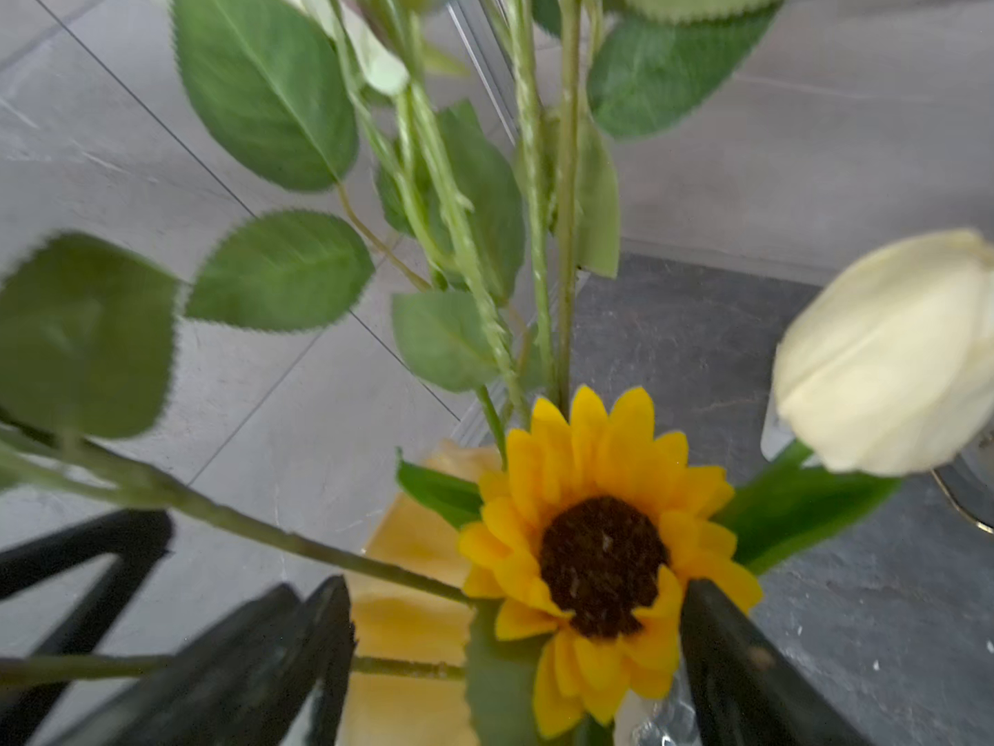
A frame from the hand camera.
If the gripper wants to steer clear of the leaf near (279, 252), which way should it move laterally?
right
Is a 0.036 m forward movement of the gripper going to overshoot the leaf with the fingertips? Write 1 for yes and 0 for no.
0
